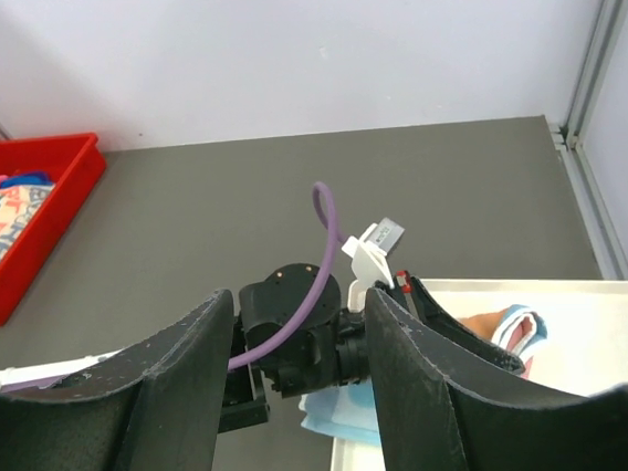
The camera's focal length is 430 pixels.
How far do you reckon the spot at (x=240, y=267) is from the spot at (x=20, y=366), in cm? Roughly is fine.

The distance is about 37 centimeters.

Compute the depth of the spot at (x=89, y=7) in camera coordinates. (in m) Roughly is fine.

Its depth is about 0.73 meters.

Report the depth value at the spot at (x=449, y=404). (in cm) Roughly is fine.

It's 6 centimeters away.

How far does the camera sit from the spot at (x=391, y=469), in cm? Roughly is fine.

I'd say 10 centimeters.

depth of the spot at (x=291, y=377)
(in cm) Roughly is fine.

That's 34 centimeters.

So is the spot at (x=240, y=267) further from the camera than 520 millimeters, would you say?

Yes.

